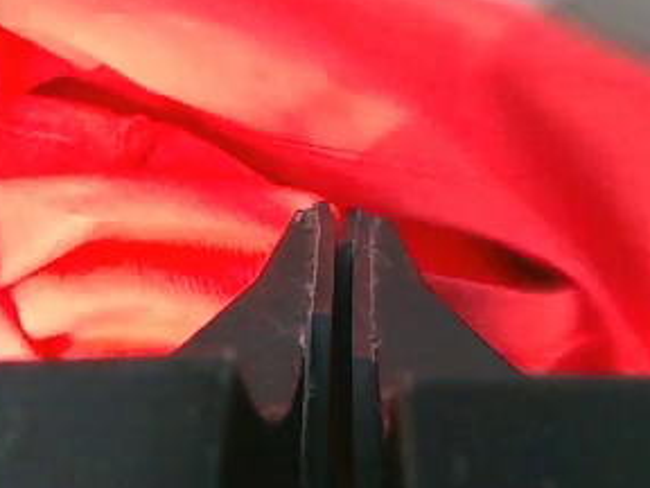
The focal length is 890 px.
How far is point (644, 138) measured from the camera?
165 mm

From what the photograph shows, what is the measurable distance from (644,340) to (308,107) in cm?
8.0

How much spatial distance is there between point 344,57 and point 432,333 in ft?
0.30

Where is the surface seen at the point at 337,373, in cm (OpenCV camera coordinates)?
(0.1, 1.2, 8.8)

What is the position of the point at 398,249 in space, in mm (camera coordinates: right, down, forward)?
(10, 1, 123)

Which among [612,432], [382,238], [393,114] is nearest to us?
[612,432]

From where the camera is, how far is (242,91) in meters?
0.18

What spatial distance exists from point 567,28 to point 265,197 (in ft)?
0.22

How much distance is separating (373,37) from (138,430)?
14.6cm

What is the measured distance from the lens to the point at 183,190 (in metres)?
0.17

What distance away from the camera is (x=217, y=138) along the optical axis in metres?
0.18

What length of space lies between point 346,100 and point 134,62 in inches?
1.74

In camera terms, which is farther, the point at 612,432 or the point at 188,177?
the point at 188,177

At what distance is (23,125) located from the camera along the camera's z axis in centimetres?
18.7

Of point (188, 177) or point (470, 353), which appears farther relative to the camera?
point (188, 177)

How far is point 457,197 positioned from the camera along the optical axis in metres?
0.17

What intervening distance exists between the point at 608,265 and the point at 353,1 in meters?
0.07

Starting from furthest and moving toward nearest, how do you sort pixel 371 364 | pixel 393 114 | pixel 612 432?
pixel 393 114
pixel 371 364
pixel 612 432

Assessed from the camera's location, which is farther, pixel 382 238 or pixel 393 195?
pixel 393 195

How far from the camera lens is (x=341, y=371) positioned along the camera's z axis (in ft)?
0.29

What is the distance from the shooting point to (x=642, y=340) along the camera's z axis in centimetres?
17.3

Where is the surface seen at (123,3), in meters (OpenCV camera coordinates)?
(-0.040, -0.048, 0.174)

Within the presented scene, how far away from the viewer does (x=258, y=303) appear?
102 mm
